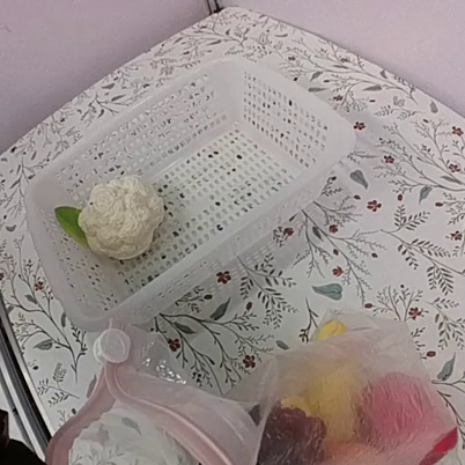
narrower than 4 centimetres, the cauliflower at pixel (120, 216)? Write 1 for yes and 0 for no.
0
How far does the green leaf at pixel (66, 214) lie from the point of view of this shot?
462 millimetres.
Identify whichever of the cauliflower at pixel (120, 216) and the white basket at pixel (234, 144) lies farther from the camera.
The white basket is farther.
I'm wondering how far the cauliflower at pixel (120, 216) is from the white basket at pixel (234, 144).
206 millimetres
